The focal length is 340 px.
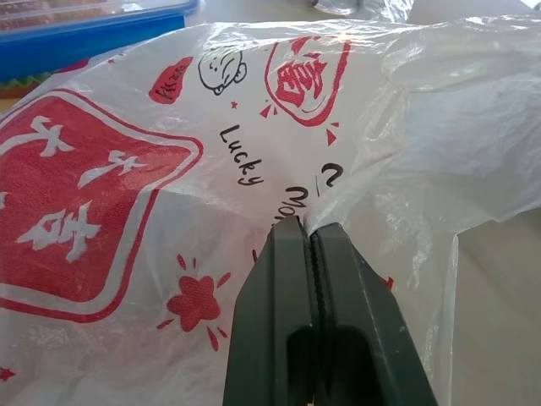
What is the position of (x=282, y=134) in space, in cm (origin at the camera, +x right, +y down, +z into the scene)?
(0.5, -2.6, 12.4)

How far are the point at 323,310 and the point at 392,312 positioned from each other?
0.042ft

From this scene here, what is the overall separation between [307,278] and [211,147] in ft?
0.28

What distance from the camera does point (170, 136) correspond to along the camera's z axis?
145 mm

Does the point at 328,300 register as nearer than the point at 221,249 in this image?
Yes

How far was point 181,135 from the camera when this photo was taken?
144 millimetres

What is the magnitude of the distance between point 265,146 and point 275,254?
0.06 m

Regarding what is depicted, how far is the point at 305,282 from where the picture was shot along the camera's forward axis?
67 millimetres

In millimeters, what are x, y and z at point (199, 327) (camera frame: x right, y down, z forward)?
(-25, 44, 117)

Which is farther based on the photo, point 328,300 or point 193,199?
point 193,199

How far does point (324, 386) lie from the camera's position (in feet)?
0.21

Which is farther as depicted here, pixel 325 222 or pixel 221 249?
pixel 221 249

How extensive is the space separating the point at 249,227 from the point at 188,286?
31 millimetres

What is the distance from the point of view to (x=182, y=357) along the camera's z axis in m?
0.12

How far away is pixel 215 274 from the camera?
119 mm

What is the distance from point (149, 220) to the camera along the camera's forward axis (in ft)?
0.40

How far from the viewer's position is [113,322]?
0.386 feet

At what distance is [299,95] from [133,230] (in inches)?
3.13

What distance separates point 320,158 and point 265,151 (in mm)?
24

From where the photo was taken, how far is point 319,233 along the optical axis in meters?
0.08

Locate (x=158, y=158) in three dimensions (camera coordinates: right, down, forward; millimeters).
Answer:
(-47, -19, 139)
